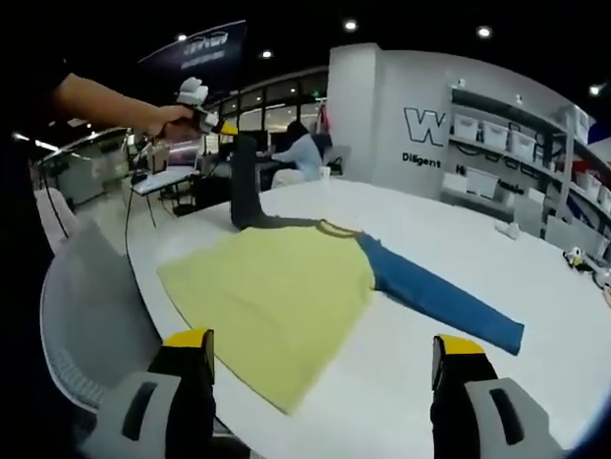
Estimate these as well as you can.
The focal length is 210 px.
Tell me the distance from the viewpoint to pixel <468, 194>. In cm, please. approx. 156.1 centimetres
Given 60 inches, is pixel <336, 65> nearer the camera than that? no
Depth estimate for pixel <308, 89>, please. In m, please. approx. 3.300 metres
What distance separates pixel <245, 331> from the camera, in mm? approx. 245 millimetres
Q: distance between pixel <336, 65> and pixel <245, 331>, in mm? approx. 3207 millimetres
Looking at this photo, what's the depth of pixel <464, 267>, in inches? approx. 14.9 inches
